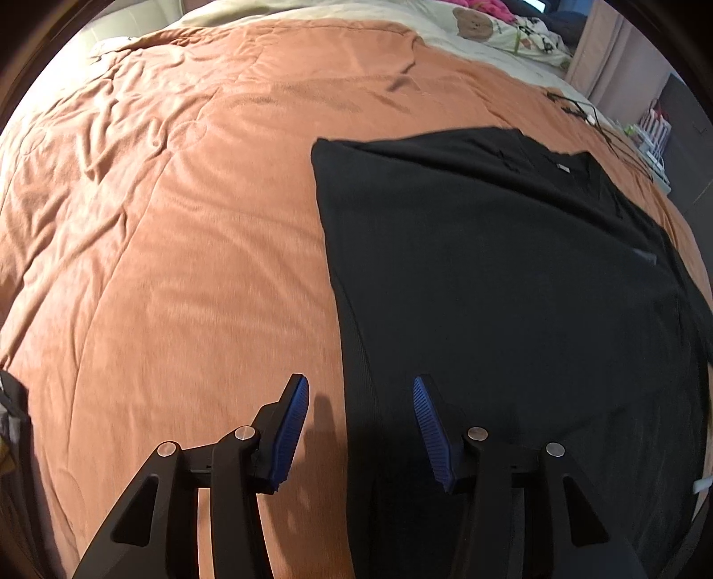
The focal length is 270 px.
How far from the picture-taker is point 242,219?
0.178 m

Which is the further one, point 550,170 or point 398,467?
point 550,170

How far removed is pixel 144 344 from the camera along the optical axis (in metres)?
0.136

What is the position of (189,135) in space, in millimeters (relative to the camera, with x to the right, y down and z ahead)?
(-186, -191, 215)

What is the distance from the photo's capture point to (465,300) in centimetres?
15.5

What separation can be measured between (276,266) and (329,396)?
86 millimetres

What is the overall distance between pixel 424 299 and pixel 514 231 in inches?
4.11

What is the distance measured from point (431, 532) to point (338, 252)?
0.169 meters

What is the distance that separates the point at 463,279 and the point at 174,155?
29.6cm

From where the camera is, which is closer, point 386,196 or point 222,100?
point 386,196

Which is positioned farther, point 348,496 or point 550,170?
point 550,170

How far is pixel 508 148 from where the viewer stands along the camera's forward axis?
0.226 metres

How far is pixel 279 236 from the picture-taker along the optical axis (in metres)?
0.175

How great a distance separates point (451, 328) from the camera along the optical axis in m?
0.147

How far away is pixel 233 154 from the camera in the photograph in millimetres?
206

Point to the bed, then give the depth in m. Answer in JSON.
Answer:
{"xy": [178, 222], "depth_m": 0.176}

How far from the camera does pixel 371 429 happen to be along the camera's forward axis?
123 mm

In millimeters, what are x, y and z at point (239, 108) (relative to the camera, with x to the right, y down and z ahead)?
(-131, -221, 223)
